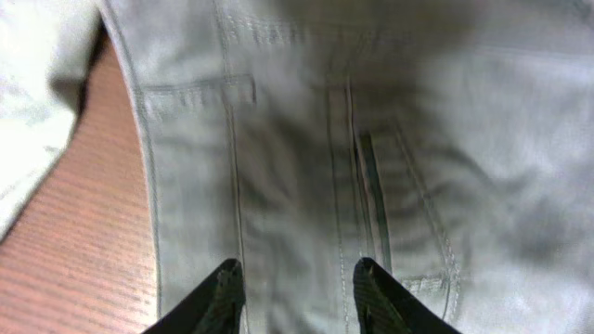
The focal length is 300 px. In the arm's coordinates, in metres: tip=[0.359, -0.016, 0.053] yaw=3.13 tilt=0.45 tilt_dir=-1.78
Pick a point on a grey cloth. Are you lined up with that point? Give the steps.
Grey cloth: pixel (366, 128)
Where the gripper would land: (289, 242)
Error right in the picture ≈ 0.033 m
Error up in the picture ≈ 0.051 m
Picture right, in the arm's axes = (cos(yaw), sin(yaw)) = (cos(3.13), sin(3.13)) = (-1.000, 0.012)
Picture up, in the arm's axes = (-sin(yaw), cos(yaw)) = (-0.012, -1.000)
Move = error right × picture right + error up × picture up = 0.033 × (-1.000, 0.012) + 0.051 × (-0.012, -1.000) = (-0.034, -0.051) m
New position = tip + move = (0.359, -0.016) + (-0.034, -0.051) = (0.325, -0.067) m
Length of the move = √((-0.034)² + (-0.051)²) = 0.061 m
Lined up (within 0.02 m)? 0.061 ≥ 0.02, so no
